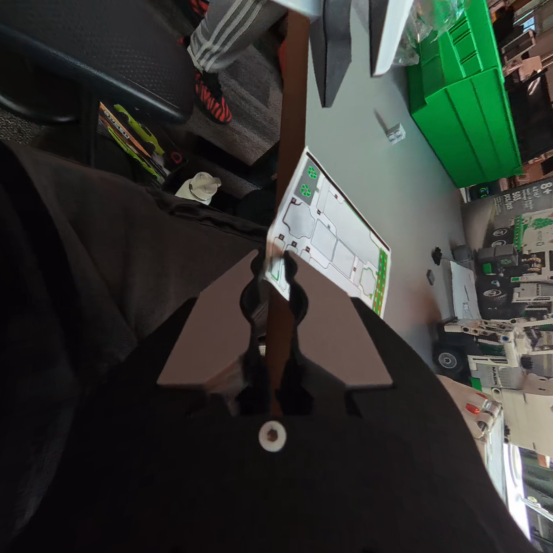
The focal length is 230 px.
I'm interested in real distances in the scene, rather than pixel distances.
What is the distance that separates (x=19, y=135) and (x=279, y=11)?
817mm

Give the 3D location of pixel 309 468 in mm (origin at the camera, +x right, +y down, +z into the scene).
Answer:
(6, 37, 45)

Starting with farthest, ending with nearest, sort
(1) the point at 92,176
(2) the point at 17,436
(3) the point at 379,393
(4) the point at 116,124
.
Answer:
(4) the point at 116,124
(1) the point at 92,176
(2) the point at 17,436
(3) the point at 379,393

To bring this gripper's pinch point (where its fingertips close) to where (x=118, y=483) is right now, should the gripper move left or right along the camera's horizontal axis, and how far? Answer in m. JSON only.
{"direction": "left", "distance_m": 0.028}

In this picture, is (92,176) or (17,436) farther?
(92,176)

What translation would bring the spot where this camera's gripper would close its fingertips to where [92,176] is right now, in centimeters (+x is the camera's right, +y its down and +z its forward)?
(-18.7, -8.7, 8.4)

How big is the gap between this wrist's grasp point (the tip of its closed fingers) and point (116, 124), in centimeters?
79.3

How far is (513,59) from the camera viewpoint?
3.479 metres

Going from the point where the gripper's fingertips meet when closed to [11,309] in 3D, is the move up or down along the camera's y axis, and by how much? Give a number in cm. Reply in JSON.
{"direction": "down", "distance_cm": 3.5}

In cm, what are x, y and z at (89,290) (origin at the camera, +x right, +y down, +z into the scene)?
(-14.9, 1.1, 18.5)

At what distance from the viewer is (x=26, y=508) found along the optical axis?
0.128m

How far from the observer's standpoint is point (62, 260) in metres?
0.174

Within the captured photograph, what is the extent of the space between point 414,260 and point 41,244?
36.7 cm

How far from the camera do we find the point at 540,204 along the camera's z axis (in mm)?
431

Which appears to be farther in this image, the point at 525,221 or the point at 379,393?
the point at 525,221

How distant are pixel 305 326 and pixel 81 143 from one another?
931 millimetres

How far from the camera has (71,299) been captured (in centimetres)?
17.1

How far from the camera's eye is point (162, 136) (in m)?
0.714

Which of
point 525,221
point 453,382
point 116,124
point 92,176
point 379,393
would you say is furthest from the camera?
point 116,124

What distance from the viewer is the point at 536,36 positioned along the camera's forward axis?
15.344 ft

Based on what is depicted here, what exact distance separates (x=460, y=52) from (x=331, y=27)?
548mm

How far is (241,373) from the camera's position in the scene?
0.229ft

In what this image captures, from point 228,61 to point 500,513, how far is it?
1.174 m

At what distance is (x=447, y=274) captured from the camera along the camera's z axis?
0.384 meters

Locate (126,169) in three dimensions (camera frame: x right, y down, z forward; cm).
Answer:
(-46.3, -33.0, 71.7)

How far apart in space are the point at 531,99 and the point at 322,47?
1.826 metres

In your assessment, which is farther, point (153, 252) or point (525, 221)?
point (525, 221)
